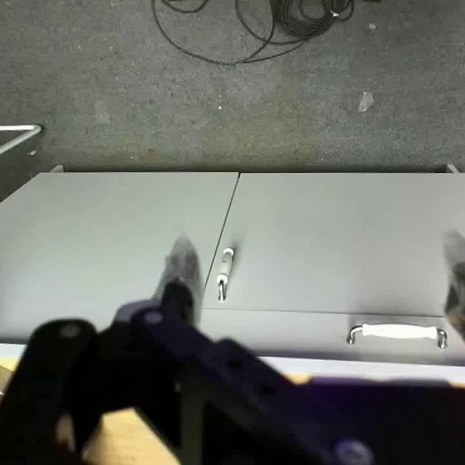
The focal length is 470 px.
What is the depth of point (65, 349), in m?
0.101
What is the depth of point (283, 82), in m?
1.344
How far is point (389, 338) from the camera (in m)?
0.688
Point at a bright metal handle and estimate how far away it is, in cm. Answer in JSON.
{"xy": [395, 331], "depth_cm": 68.1}
